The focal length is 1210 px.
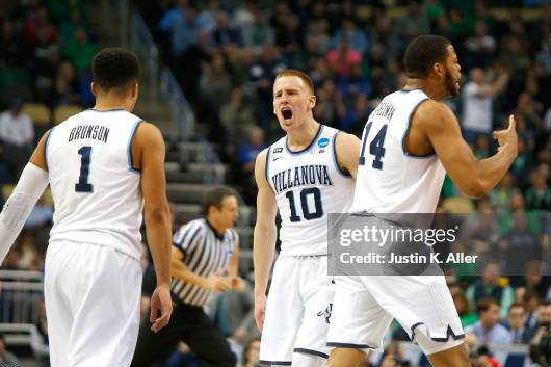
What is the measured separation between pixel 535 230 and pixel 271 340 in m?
8.12

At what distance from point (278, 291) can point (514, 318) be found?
5151 millimetres

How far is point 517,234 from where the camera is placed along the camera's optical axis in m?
16.2

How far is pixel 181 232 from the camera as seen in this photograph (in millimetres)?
11329

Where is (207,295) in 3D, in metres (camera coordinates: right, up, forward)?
(-0.62, -1.03, 11.09)

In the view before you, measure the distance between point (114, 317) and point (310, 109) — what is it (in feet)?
8.74

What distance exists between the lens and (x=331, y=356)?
753 centimetres

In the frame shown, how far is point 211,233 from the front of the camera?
11.4m

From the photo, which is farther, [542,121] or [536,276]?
[542,121]

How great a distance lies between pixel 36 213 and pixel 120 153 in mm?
11524

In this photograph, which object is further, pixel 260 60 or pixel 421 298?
pixel 260 60

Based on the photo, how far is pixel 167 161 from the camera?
20646 millimetres

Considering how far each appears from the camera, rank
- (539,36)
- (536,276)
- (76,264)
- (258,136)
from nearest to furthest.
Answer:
(76,264), (536,276), (258,136), (539,36)

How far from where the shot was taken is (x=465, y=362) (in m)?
7.32

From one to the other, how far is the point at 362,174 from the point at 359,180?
79 millimetres

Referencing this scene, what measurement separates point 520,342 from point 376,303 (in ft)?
19.3

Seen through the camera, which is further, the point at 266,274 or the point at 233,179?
the point at 233,179

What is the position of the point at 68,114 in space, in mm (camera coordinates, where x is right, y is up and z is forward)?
(-3506, 1160, 20429)

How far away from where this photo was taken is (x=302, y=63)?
71.1 feet

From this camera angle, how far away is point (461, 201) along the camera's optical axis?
60.2 feet

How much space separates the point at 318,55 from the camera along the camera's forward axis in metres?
21.8

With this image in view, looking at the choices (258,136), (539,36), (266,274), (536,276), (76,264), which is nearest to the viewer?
(76,264)

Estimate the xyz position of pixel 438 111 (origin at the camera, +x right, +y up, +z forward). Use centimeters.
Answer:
(98, 43, 727)
